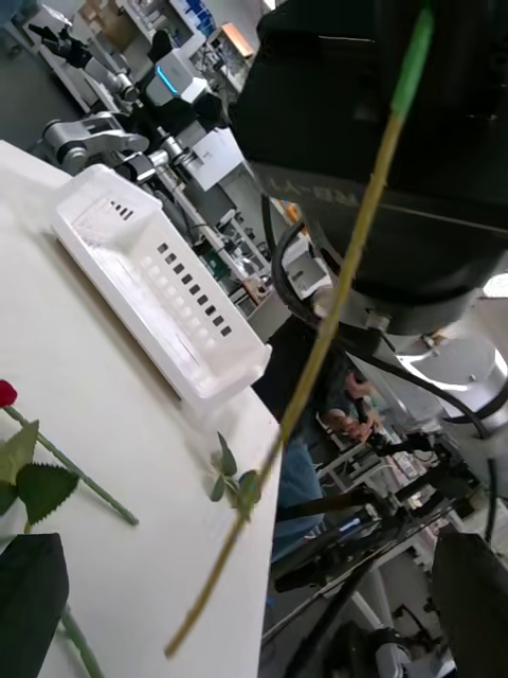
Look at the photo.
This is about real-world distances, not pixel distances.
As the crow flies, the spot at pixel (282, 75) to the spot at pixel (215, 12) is 679.7 centimeters.
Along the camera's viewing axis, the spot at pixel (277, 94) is 12.7 centimeters out.
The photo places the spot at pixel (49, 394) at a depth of 36.3 centimeters.
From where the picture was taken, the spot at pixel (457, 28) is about 8.5 centimeters away.
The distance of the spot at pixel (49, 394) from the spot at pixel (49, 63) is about 597.4 centimeters.
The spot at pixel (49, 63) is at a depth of 482.7 centimeters.
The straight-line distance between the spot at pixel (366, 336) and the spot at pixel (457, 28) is 12.9 centimeters.
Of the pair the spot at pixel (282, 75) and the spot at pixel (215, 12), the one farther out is the spot at pixel (215, 12).
